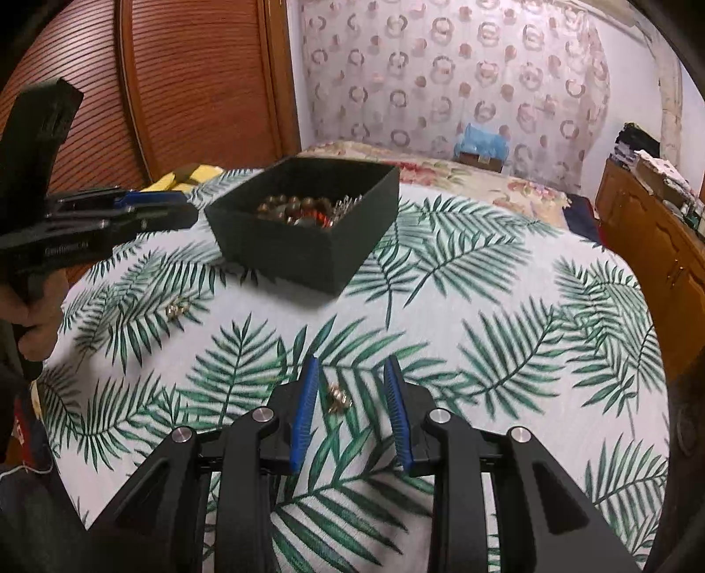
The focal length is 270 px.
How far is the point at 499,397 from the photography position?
0.13m

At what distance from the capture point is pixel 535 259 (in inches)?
8.31

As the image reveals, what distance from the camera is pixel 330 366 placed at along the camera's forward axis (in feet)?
0.51

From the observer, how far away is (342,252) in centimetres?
17.8

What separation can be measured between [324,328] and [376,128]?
2.15 meters

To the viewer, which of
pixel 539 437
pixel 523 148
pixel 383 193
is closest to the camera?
pixel 539 437

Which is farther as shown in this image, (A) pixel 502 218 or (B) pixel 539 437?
(A) pixel 502 218

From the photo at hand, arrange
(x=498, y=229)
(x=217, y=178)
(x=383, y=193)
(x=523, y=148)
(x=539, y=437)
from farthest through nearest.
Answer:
1. (x=523, y=148)
2. (x=217, y=178)
3. (x=498, y=229)
4. (x=383, y=193)
5. (x=539, y=437)

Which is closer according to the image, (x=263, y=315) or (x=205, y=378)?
(x=205, y=378)

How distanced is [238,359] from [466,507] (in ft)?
0.51

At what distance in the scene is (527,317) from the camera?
0.17m

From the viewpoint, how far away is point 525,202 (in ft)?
2.96

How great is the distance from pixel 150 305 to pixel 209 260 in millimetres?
75

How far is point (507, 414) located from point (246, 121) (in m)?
1.34

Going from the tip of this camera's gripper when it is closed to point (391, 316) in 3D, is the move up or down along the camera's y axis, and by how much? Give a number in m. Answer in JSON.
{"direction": "up", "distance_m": 0.024}

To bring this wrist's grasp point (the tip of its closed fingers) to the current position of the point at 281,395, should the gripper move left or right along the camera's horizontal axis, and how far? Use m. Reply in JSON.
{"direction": "left", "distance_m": 0.027}

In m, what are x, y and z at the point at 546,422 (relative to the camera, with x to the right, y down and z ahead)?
(0.113, 0.072, 0.115)

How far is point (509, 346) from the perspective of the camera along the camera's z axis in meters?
0.15

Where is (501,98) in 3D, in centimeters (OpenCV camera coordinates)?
(103.4, -137.6, 127.1)

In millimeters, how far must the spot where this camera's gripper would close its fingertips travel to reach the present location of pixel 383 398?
27

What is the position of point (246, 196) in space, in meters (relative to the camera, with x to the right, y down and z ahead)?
(-0.101, -0.098, 0.236)

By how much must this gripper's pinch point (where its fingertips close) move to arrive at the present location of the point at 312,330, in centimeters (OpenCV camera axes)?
(-2.6, -1.5, 4.7)

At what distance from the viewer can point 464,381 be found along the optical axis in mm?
142

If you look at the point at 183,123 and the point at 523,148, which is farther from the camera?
the point at 523,148

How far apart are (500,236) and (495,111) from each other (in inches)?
74.22

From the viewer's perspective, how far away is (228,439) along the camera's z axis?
2.54 inches
